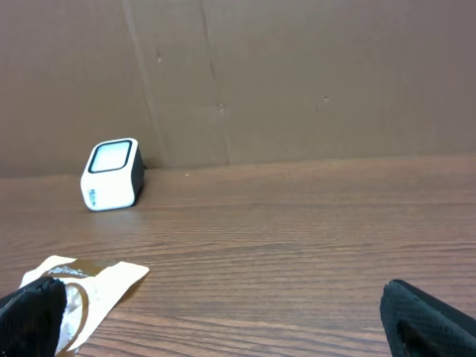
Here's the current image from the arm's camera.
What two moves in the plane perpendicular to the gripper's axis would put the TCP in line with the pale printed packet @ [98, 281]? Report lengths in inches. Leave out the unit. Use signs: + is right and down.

-6.4, 8.2

